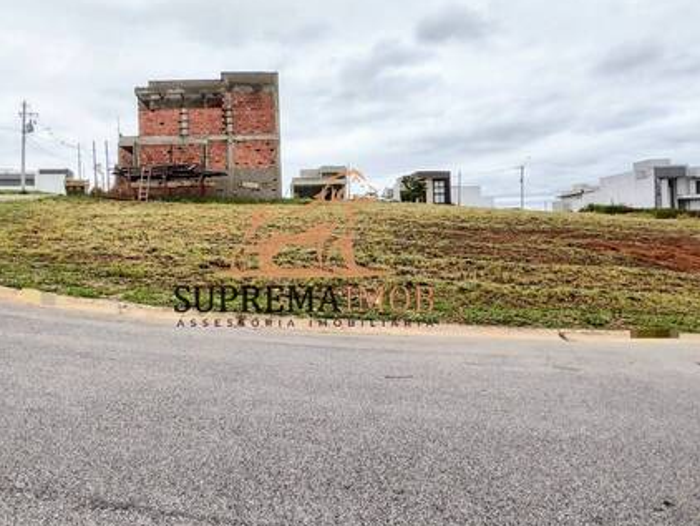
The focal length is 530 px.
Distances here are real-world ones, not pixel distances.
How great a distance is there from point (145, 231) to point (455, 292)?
302 inches

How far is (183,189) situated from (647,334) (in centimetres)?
2199

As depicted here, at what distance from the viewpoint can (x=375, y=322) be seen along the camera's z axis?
272 inches

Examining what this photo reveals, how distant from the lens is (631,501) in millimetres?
2499

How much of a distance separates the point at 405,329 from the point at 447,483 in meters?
4.10

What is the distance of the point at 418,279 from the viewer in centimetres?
906

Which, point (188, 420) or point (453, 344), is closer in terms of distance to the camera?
point (188, 420)

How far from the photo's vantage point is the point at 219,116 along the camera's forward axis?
88.7 feet

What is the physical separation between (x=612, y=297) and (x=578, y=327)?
2.09 meters

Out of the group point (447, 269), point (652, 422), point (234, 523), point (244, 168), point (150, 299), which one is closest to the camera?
point (234, 523)

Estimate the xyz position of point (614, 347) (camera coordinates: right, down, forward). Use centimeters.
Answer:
(290, 93, 611)

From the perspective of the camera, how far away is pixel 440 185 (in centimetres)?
5789

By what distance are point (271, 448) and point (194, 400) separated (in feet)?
2.93

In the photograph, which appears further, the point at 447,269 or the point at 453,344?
the point at 447,269

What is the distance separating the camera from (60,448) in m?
2.59

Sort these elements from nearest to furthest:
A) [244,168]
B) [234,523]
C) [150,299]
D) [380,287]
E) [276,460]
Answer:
[234,523] → [276,460] → [150,299] → [380,287] → [244,168]

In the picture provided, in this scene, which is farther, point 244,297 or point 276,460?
point 244,297

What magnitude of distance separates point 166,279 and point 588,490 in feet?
22.5

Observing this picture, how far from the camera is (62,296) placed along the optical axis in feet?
22.1

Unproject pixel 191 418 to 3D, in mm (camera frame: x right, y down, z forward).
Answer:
(-958, 935, 3098)

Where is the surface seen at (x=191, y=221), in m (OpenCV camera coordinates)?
(-4.45, -1.16, 14.31)

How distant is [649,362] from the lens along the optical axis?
212 inches

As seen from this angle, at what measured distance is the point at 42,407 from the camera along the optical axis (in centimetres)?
311
